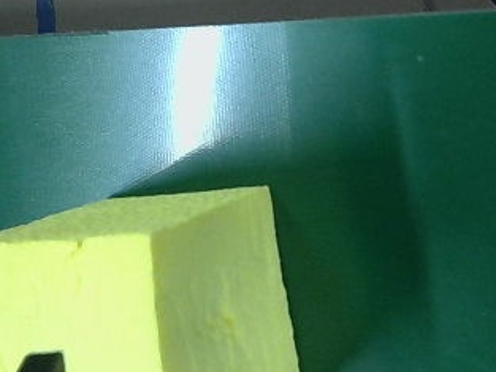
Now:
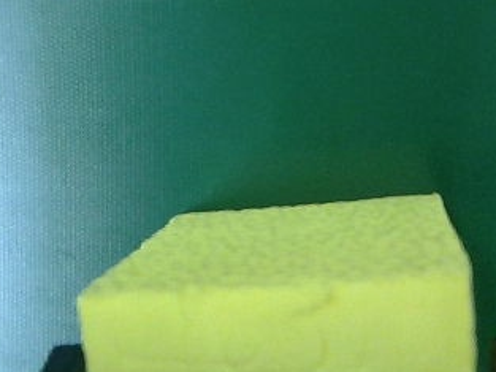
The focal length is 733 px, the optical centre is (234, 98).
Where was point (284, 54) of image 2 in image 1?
out of view
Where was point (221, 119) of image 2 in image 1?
out of view
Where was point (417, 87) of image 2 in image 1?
out of view
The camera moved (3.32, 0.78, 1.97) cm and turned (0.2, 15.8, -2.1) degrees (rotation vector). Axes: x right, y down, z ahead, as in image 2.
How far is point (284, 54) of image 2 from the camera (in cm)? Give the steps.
In image 1: out of view, so can't triangulate
Estimated depth ≈ 16.4 cm
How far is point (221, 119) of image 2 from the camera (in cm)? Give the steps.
In image 1: out of view, so can't triangulate
Estimated depth ≈ 16.8 cm
